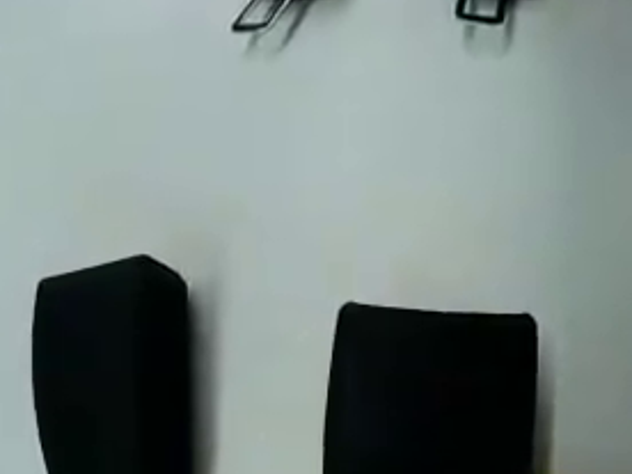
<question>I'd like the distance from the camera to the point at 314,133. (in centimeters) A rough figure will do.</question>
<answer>18 cm</answer>
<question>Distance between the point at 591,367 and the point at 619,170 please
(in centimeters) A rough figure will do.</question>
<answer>7 cm</answer>
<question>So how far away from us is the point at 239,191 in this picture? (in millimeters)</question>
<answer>176 mm</answer>
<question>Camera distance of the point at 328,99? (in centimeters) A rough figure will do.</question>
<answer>19 cm</answer>
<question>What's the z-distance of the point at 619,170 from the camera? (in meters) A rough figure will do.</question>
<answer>0.14 m</answer>
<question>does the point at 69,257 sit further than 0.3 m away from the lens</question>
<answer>No</answer>
